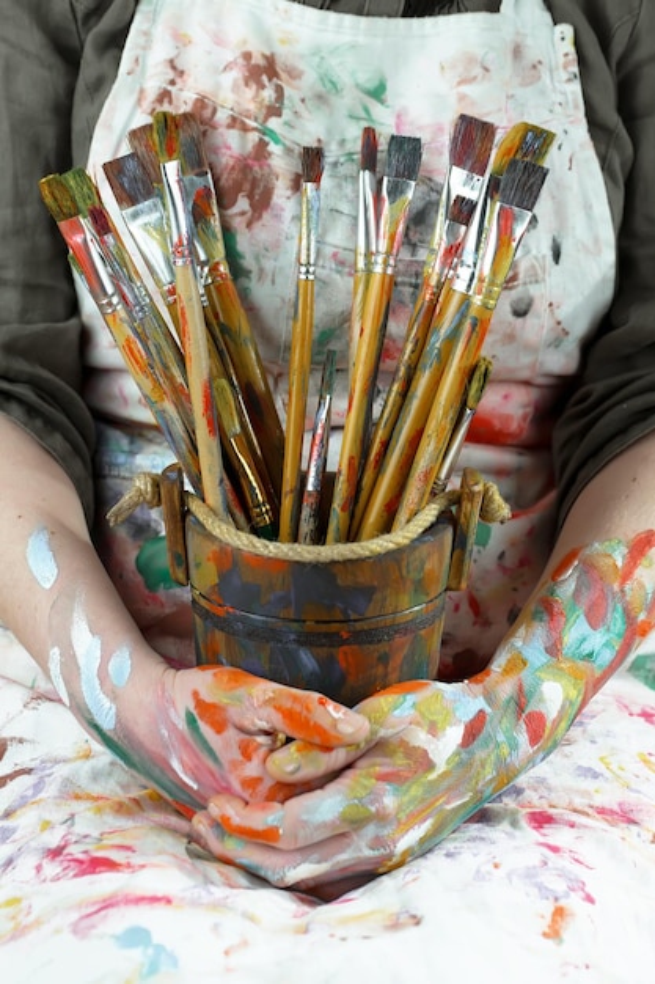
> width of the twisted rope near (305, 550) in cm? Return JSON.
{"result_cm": 1.0}
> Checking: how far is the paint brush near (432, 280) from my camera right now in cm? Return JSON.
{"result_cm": 113.4}
